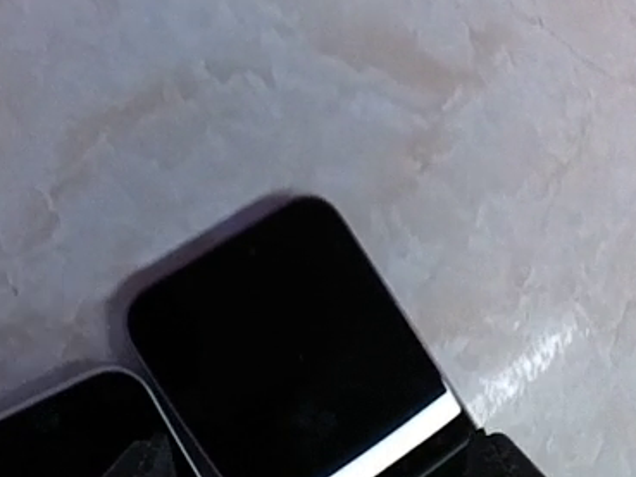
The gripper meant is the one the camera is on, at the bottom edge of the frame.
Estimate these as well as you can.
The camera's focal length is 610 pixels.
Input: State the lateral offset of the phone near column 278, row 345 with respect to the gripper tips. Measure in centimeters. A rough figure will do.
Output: 1 cm to the left.
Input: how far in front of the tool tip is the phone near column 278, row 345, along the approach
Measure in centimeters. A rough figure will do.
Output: Around 6 cm.
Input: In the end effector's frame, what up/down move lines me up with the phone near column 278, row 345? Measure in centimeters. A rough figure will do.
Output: 3 cm down.
